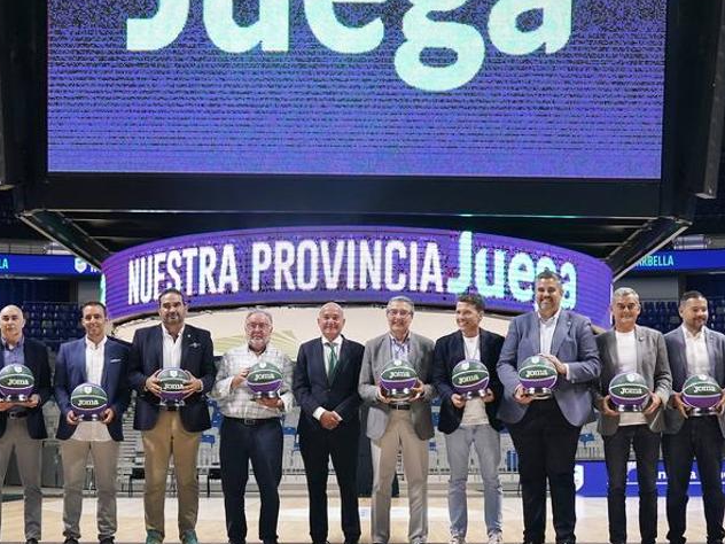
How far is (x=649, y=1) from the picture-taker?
12438 mm

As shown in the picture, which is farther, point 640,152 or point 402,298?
point 640,152

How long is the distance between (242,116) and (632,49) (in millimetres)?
4174

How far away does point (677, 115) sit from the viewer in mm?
12810

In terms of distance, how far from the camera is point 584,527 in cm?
1324

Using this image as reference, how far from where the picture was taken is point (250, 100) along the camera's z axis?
12.4m

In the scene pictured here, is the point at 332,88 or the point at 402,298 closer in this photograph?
the point at 402,298

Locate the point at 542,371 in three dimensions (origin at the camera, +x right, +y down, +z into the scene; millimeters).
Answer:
(1157, 641, 7510)

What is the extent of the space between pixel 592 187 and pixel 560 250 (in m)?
2.48

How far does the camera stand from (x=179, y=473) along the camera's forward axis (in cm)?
803

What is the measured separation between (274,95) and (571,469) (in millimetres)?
6061

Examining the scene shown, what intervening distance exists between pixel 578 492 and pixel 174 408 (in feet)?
50.9

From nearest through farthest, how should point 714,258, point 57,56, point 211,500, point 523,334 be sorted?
point 523,334 < point 57,56 < point 211,500 < point 714,258

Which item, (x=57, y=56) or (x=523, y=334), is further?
(x=57, y=56)

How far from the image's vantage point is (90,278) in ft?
124

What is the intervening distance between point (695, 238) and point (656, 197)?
25.1 metres

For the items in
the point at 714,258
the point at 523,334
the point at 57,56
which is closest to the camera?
the point at 523,334

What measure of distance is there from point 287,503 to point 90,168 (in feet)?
25.3

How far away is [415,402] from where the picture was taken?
7.89 meters

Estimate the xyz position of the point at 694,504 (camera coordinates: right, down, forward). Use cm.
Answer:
(566, 396, 1980)

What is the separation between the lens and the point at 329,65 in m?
12.4

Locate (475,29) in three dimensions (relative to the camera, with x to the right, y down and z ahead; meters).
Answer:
(1.18, -2.53, 12.31)

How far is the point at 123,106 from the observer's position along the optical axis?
40.8 ft
